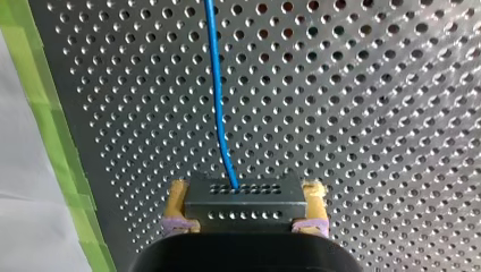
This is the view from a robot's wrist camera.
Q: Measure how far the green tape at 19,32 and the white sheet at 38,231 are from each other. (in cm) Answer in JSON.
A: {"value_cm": 30.5}
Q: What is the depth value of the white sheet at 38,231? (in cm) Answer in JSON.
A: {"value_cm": 50.1}
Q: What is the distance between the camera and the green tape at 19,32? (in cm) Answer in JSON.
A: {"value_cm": 32.6}
